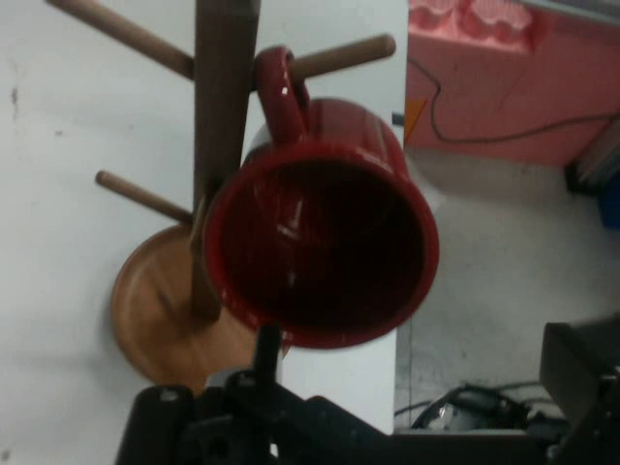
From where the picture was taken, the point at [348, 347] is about 27.7 cm away.
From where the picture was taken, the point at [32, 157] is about 52.9 cm away.
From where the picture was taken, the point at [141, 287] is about 47.9 cm away.
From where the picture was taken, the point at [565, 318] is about 126.3 cm away.
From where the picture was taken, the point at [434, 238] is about 23.9 cm away.
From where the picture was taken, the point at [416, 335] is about 119.4 cm away.
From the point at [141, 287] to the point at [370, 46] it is 32.2 cm.
